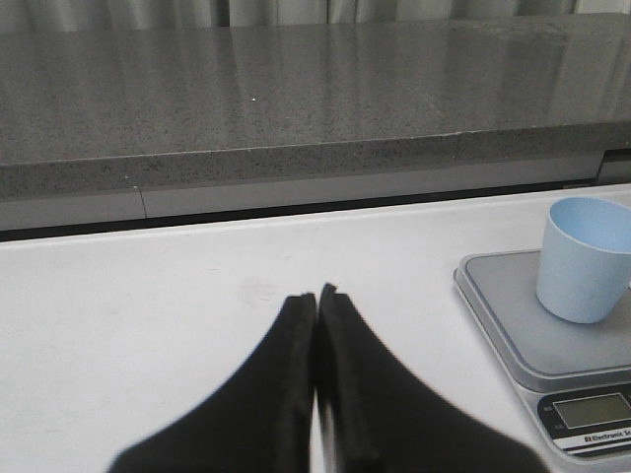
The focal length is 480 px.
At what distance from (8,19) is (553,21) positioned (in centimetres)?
116.8

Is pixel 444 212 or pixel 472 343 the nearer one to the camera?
pixel 472 343

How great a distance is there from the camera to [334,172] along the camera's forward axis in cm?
57.4

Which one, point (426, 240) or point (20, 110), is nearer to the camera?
point (426, 240)

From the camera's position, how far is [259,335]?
0.436 meters

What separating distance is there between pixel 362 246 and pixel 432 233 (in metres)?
0.088

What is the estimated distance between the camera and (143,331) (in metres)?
0.441

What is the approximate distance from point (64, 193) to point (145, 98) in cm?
19.8

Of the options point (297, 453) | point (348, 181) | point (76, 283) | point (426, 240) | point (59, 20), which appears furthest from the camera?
point (59, 20)

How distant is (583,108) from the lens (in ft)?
2.077

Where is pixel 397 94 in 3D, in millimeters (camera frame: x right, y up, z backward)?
(115, 171, -687)

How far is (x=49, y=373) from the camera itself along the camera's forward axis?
40.1 centimetres

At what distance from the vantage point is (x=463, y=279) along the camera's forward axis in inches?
17.77

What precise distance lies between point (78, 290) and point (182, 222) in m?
0.144

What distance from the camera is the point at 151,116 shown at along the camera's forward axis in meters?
0.619

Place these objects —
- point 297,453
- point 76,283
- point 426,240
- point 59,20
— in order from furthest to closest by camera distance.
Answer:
1. point 59,20
2. point 426,240
3. point 76,283
4. point 297,453

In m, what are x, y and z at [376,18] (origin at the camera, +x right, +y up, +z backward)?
(0.137, 0.449, -1.111)

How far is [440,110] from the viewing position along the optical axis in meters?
0.631

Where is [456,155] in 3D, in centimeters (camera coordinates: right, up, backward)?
(17.0, 7.2, -58.6)

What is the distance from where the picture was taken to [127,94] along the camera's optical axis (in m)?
0.691

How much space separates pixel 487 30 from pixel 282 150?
0.690 metres

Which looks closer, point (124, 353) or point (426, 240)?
point (124, 353)

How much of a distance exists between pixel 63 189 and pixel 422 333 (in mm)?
407
